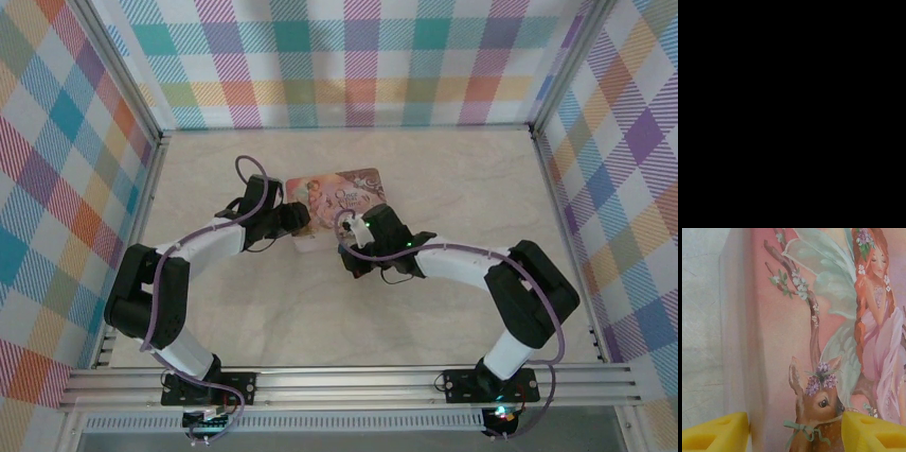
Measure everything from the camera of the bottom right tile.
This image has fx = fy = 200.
TCP correction for the pink illustrated tin box at (786, 302) = 0.1 in to the left, 2.0 in up.
the pink illustrated tin box at (786, 302) ahead of fingertips along the tool axis = 0.8 in.
